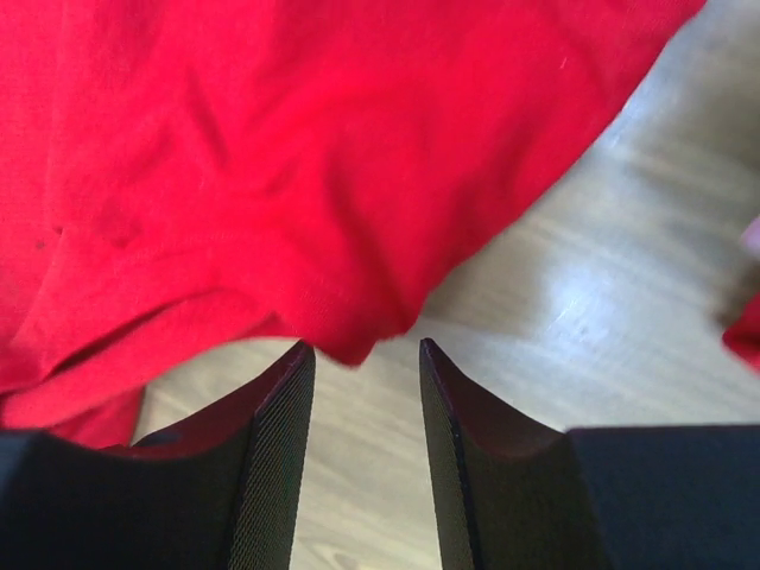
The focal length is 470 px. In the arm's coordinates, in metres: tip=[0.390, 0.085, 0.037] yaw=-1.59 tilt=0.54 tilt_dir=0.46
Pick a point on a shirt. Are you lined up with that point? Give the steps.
Shirt: pixel (298, 156)
Where the gripper would land: (370, 338)
Error right in the image ≈ -0.023 m
Error up in the image ≈ 0.059 m
Image right, in the arm's axes = (cos(yaw), sin(yaw)) = (cos(-1.59), sin(-1.59)) = (-0.019, -1.000)
Image up, in the arm's axes = (-sin(yaw), cos(yaw)) = (1.000, -0.019)
Move = error right × image right + error up × image up = -0.023 × (-0.019, -1.000) + 0.059 × (1.000, -0.019) = (0.059, 0.022) m
Goal = tip + move = (0.390, 0.085) + (0.059, 0.022) = (0.449, 0.107) m
Distance to move = √(0.059² + 0.022²) = 0.063 m
Lined up (within 0.02 m)? 0.063 ≥ 0.02, so no
